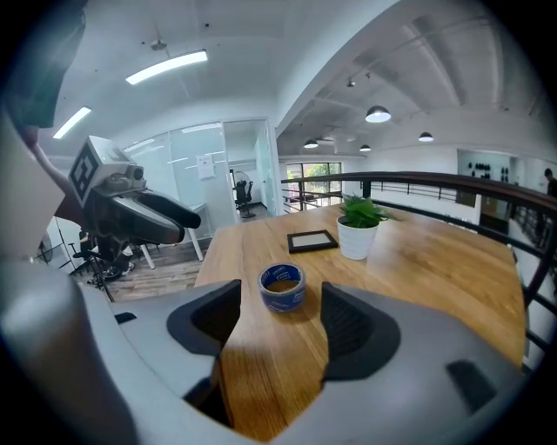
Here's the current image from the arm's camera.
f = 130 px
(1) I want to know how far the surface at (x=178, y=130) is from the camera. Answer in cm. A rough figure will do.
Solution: Approx. 192 centimeters
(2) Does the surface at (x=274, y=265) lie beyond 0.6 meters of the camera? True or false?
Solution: False
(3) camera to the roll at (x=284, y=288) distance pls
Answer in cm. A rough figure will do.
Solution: Approx. 26 centimeters
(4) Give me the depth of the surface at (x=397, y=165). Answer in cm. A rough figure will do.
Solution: Approx. 398 centimeters
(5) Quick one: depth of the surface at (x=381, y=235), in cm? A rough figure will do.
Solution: Approx. 41 centimeters
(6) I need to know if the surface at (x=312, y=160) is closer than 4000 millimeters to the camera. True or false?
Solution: False
